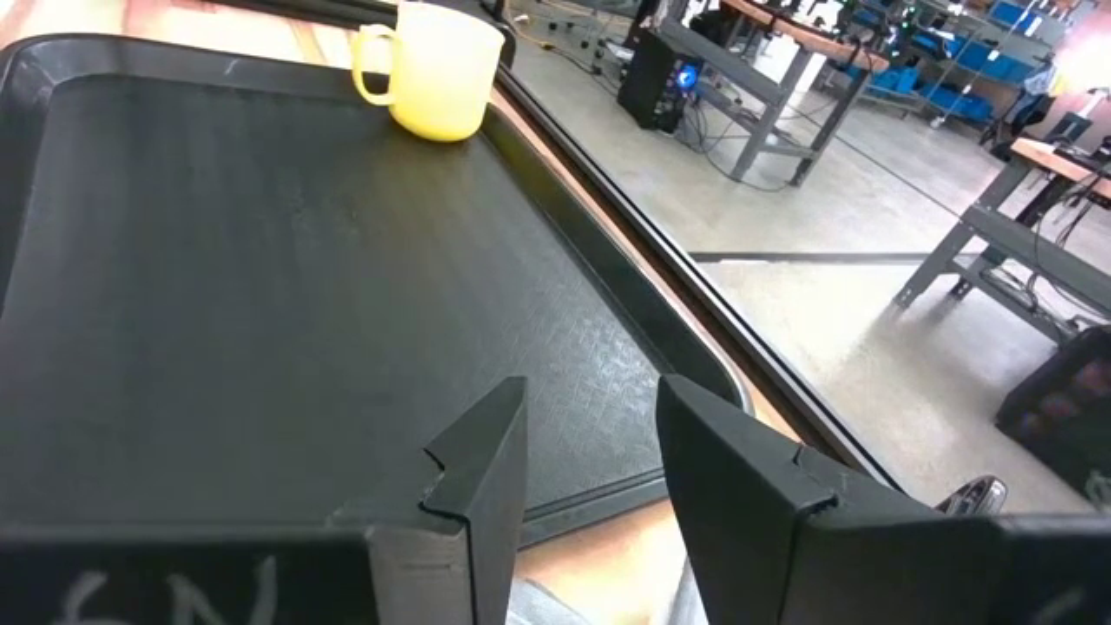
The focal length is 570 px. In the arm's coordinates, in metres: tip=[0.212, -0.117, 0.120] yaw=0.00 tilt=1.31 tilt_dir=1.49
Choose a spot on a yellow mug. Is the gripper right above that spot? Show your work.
Yellow mug: pixel (445, 44)
Where the gripper would land: below the picture
Gap right in the picture ~ -0.087 m
Gap up in the picture ~ 0.401 m
Picture right, in the arm's axes = (cos(yaw), sin(yaw)) = (cos(0.00), sin(0.00)) = (1.000, 0.000)
Picture up, in the arm's axes = (-sin(yaw), cos(yaw)) = (0.000, 1.000)
Move = gap right * picture right + gap up * picture up = -0.087 * (1.000, 0.000) + 0.401 * (0.000, 1.000) = (-0.087, 0.401) m
Goal = tip + move = (0.212, -0.117) + (-0.087, 0.401) = (0.125, 0.284) m
Distance to move = sqrt((-0.087)**2 + 0.401**2) = 0.410 m
Lined up (within 0.02 m)? 0.410 >= 0.02, so no
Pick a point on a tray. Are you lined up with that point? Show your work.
Tray: pixel (290, 275)
Where the gripper would land: below the picture
Gap right in the picture ~ -0.123 m
Gap up in the picture ~ 0.182 m
Picture right, in the arm's axes = (cos(yaw), sin(yaw)) = (cos(0.00), sin(0.00)) = (1.000, 0.000)
Picture up, in the arm's axes = (-sin(yaw), cos(yaw)) = (0.000, 1.000)
Move = gap right * picture right + gap up * picture up = -0.123 * (1.000, 0.000) + 0.182 * (0.000, 1.000) = (-0.123, 0.182) m
Goal = tip + move = (0.212, -0.117) + (-0.123, 0.182) = (0.089, 0.065) m
Distance to move = sqrt((-0.123)**2 + 0.182**2) = 0.220 m
Lined up (within 0.02 m)? 0.220 >= 0.02, so no
